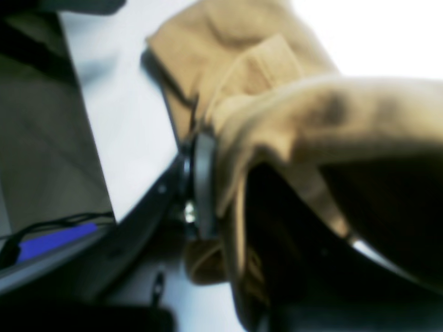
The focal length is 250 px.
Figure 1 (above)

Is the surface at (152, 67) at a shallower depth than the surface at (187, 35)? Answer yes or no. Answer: No
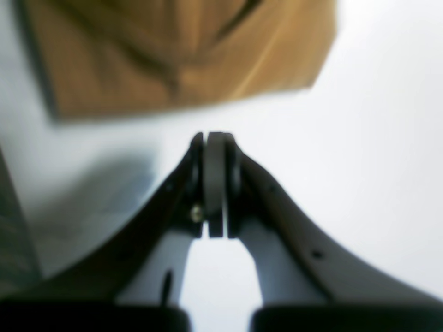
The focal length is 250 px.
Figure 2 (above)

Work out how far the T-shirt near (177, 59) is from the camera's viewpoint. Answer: I'd say 141 mm.
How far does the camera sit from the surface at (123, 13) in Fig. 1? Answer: Looks like 220 mm.
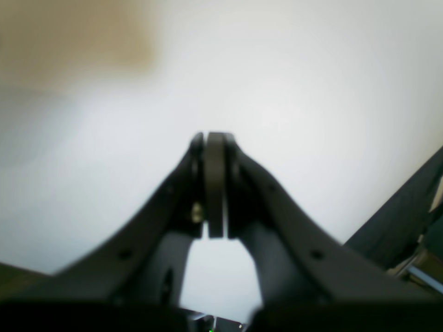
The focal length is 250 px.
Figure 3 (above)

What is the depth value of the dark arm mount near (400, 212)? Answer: The dark arm mount near (400, 212) sits about 625 mm away.
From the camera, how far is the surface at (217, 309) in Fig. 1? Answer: Estimated at 220 mm.
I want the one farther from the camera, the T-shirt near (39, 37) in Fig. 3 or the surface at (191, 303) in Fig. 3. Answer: The surface at (191, 303) in Fig. 3 is the farther one.
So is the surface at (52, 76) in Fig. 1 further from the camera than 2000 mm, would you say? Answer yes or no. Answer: No
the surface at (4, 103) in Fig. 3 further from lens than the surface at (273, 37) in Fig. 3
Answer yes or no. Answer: No
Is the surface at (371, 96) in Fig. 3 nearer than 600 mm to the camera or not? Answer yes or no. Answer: Yes
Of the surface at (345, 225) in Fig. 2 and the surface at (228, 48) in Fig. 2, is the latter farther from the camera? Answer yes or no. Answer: No
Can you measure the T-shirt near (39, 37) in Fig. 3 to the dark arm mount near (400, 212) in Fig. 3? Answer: approx 754 mm
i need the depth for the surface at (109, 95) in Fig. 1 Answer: Estimated at 229 mm.
